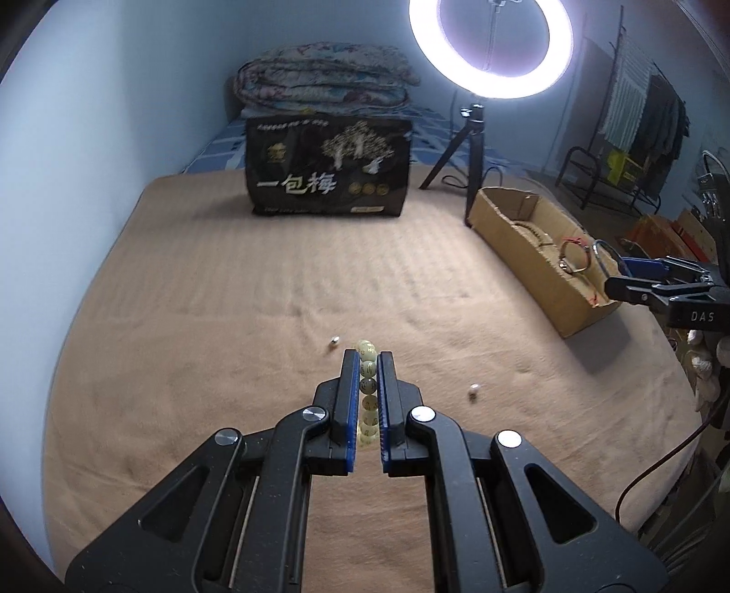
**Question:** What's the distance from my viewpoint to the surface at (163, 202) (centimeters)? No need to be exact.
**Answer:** 40 cm.

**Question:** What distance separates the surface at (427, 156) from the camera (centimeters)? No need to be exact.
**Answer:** 70 cm.

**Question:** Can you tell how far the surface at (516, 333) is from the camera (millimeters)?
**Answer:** 283 mm.

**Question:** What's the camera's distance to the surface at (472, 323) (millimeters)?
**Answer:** 290 mm.

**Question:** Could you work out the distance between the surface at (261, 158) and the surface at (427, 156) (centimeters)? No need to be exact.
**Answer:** 50 cm.

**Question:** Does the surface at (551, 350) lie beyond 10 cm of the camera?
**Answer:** Yes.

